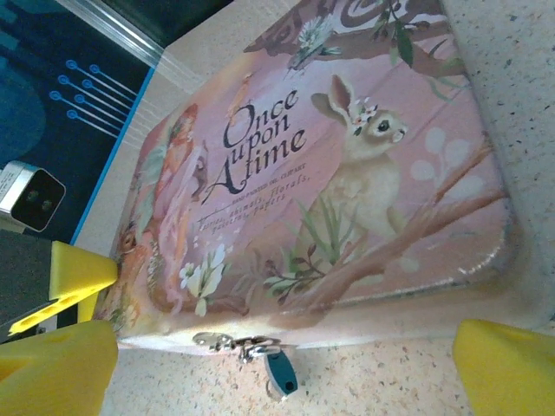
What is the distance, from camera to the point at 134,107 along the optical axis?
2.489ft

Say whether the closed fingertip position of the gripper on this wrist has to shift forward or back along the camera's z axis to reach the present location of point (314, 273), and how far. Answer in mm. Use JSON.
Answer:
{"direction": "forward", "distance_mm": 21}

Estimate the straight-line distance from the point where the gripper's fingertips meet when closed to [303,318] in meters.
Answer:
0.024

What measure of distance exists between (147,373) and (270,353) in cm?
18.8

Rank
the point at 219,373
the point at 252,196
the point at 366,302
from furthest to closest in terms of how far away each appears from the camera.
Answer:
the point at 219,373, the point at 252,196, the point at 366,302

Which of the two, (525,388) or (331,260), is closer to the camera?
(525,388)

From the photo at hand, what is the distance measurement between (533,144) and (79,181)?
30.57 inches

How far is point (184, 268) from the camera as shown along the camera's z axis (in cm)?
17.2

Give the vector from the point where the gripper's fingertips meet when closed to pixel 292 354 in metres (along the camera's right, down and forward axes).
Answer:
(0.007, 0.054, 0.117)

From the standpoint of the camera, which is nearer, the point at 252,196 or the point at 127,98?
the point at 252,196

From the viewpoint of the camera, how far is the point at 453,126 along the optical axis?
9.9 cm

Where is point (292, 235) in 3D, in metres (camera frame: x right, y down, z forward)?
(0.005, 0.009, 0.128)

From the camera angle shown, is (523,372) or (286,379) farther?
(286,379)

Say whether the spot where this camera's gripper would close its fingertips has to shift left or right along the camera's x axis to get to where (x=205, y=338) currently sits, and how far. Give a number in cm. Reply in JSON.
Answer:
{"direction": "left", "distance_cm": 3.4}

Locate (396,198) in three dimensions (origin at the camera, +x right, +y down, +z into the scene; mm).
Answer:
(36, -4, 102)

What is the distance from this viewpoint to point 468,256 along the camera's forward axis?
0.270ft

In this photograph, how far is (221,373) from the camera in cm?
24.6

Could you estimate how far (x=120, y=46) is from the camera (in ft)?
2.458

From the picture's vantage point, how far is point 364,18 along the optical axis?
0.146m

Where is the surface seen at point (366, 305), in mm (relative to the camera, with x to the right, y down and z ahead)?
(26, 28, 100)

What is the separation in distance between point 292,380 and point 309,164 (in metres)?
0.122

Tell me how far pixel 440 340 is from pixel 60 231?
751 millimetres

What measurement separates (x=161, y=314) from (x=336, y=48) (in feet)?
0.496

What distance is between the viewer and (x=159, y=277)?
18.5 centimetres

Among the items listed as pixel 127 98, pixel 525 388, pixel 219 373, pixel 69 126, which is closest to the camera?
pixel 525 388

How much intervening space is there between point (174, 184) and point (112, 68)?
676 millimetres

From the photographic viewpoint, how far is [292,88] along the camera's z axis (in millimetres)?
164
